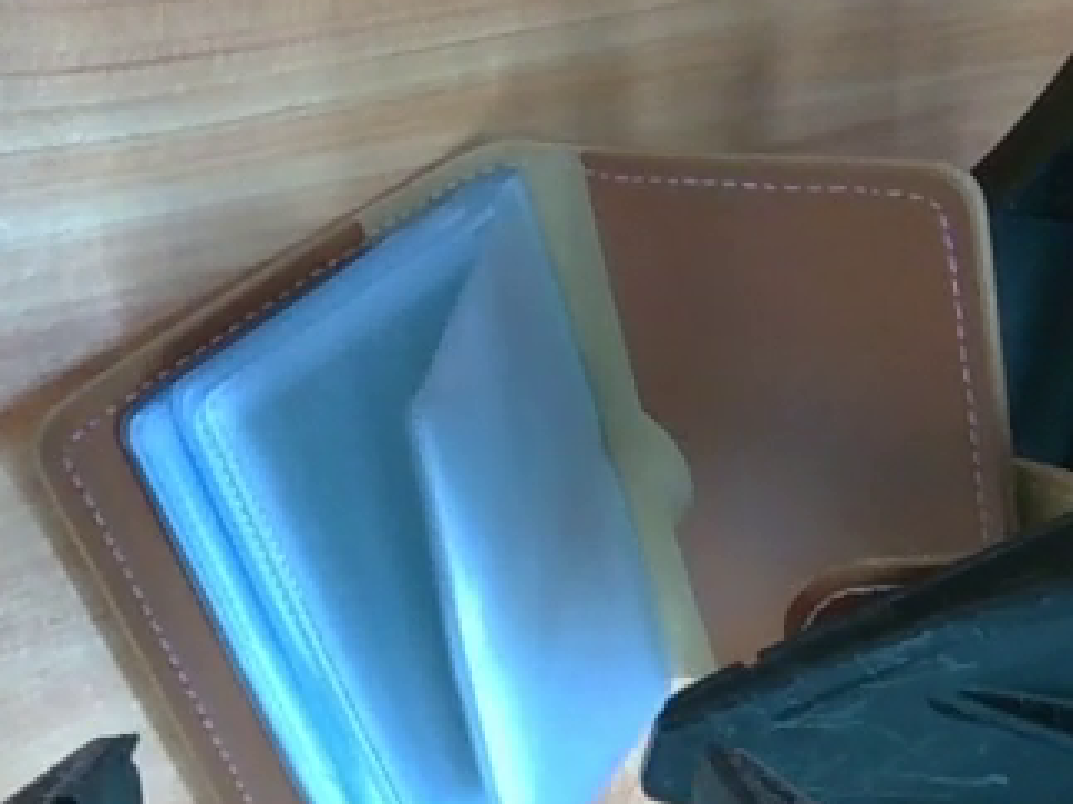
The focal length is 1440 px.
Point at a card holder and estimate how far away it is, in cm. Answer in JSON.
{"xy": [463, 486], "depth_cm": 19.9}
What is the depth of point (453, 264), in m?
0.20
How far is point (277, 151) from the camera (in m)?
0.19
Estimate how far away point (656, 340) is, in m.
0.21
